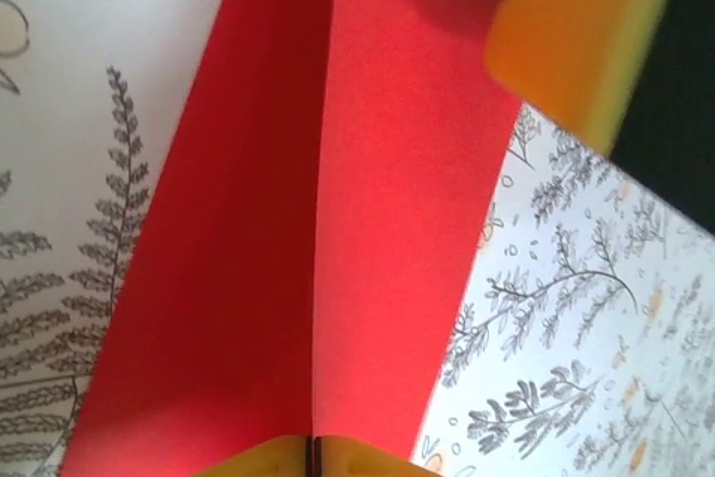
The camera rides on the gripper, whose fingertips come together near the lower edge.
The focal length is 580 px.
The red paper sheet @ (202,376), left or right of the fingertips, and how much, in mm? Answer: Close to 21 mm to the left.
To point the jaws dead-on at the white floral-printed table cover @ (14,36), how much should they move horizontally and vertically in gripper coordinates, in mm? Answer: Go 40 mm to the left and 64 mm up.
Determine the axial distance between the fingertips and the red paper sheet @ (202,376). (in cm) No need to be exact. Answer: Approx. 2 cm.
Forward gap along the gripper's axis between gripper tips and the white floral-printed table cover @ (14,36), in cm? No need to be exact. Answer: 1 cm ahead.
